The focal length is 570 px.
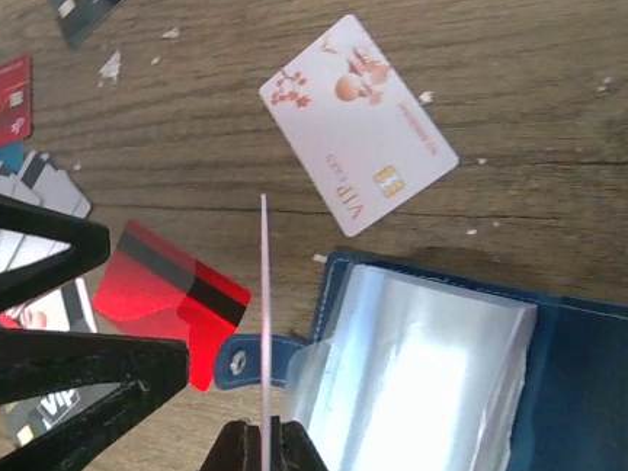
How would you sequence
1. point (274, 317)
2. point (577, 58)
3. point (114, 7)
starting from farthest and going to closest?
1. point (114, 7)
2. point (274, 317)
3. point (577, 58)

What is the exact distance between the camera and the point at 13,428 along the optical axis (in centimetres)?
30.4

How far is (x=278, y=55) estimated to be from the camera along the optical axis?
266 mm

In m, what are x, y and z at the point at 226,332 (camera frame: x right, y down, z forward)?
(-0.041, 0.045, 0.258)

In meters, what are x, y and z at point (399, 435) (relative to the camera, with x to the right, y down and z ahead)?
(0.030, 0.071, 0.203)

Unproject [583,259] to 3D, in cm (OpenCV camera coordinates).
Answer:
(9.4, 0.9, 20.8)

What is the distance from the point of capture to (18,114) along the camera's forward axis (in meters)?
0.333

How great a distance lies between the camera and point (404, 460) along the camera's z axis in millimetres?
201

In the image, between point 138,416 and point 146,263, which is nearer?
point 138,416

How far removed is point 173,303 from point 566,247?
0.171 m

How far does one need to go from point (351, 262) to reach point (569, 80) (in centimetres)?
10.4

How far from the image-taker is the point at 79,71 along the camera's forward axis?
31.8cm

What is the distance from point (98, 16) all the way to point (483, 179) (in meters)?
0.234

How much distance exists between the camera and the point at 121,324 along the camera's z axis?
28.3 centimetres

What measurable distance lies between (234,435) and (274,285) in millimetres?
169

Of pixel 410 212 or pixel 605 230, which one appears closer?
pixel 605 230

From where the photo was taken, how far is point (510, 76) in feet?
0.740

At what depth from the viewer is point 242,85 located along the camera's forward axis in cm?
27.2

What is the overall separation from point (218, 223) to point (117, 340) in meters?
0.128

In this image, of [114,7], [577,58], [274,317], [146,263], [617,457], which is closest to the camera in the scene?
[617,457]

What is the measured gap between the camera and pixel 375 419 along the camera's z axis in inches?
8.19

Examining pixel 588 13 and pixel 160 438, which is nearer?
pixel 588 13

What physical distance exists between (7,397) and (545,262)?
0.589ft
